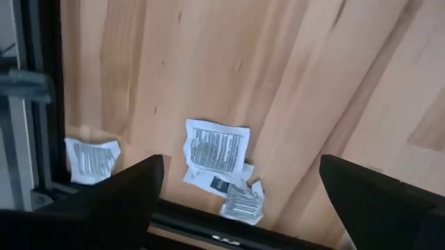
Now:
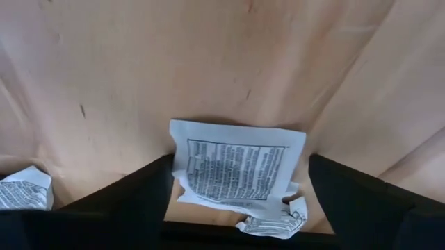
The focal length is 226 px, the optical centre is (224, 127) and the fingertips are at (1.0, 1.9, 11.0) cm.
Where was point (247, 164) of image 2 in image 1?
[221, 145]
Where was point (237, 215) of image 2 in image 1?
[221, 200]
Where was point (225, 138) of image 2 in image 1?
[211, 128]
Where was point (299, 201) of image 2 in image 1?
[257, 185]
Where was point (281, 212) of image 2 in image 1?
[245, 190]
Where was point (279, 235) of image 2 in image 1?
[248, 219]
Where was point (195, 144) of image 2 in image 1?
[196, 131]
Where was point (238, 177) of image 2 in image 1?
[216, 153]
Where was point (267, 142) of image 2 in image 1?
[231, 132]
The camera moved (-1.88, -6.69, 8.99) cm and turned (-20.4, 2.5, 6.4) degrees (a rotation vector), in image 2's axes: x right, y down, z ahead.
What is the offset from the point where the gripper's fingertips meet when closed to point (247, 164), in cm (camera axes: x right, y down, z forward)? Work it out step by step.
Same point in image 1: (221, 145)
Lens distortion: small
Without the rotation = (221, 145) rotated by (20.4, -2.5, -6.4) degrees = (208, 64)
Shift in y = 64 - 164 = -100 px
Pixels from centre = 64 - 127 = -63 px
Depth = (focal length * move down - pixels from centre * move ahead) / shift = (226 * (-6.69) - (-63) * 8.99) / (-100) = (-1511.94 - (-566.37)) / (-100) = -945.57 / (-100) = 9.5 cm
Right of the camera = (x - centre x) * depth / focal length = (247 - 224) * 9.5 / 226 = 1.0 cm
Down from the camera = (y - centre y) * depth / focal length = (164 - 127) * 9.5 / 226 = 1.6 cm
From the fingertips = (right, down, depth) - fingertips = (1.0, 1.6, 9.5) - (1.0, 1.9, 11.0) = (0.0, -0.3, -1.5) cm
Between the fingers? yes
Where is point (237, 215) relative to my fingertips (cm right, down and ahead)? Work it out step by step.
Same point in image 1: (221, 200)
Lens distortion: small
Without the rotation = (221, 200) rotated by (20.4, -2.5, -6.4) degrees = (215, 118)
Shift in y = 118 - 215 = -97 px
Pixels from centre = 118 - 127 = -9 px
Depth = (focal length * move down - pixels from centre * move ahead) / shift = (226 * (-6.69) - (-9) * 8.99) / (-97) = (-1511.94 - (-80.91)) / (-97) = -1431.03 / (-97) = 14.8 cm
Right of the camera = (x - centre x) * depth / focal length = (237 - 224) * 14.8 / 226 = 0.9 cm
Down from the camera = (y - centre y) * depth / focal length = (215 - 127) * 14.8 / 226 = 5.8 cm
From the fingertips = (right, down, depth) - fingertips = (0.9, 5.8, 14.8) - (1.0, 1.9, 11.0) = (-0.1, 3.9, 3.8) cm
Between the fingers? no
